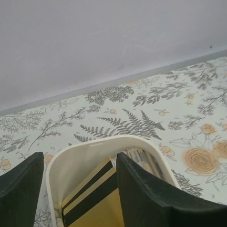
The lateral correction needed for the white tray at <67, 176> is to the left.
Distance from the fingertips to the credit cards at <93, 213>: sixty-eight millimetres.
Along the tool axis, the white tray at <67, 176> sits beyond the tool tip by thirty-one millimetres.
